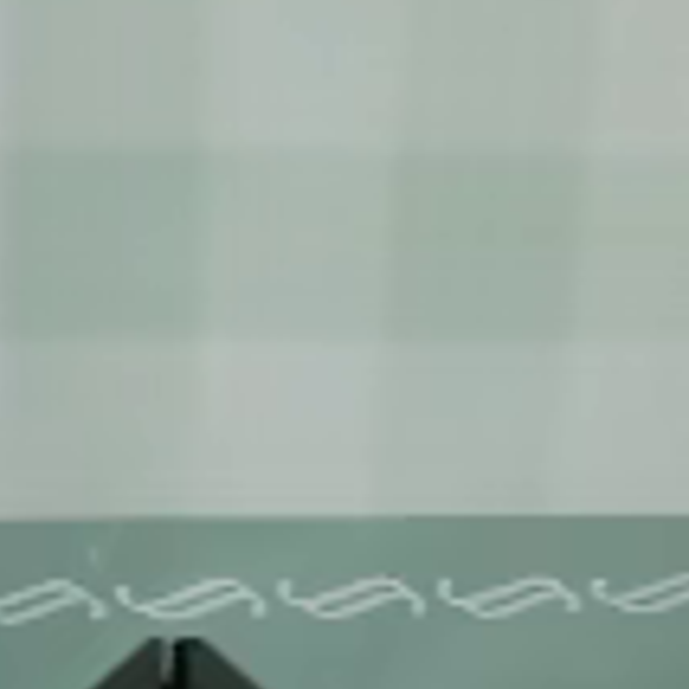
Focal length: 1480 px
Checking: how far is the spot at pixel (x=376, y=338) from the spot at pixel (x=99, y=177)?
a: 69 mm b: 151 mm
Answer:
a
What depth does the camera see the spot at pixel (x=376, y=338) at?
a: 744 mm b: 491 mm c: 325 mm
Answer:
c
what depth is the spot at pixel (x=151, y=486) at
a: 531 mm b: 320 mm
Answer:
b
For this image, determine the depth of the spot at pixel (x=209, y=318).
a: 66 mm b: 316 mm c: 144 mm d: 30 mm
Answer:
b
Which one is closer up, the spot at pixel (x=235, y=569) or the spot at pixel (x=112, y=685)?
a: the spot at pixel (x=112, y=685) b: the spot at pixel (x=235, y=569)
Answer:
a
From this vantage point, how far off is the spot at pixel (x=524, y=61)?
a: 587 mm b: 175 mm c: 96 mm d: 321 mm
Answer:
d
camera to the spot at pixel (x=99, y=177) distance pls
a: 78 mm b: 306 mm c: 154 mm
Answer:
b
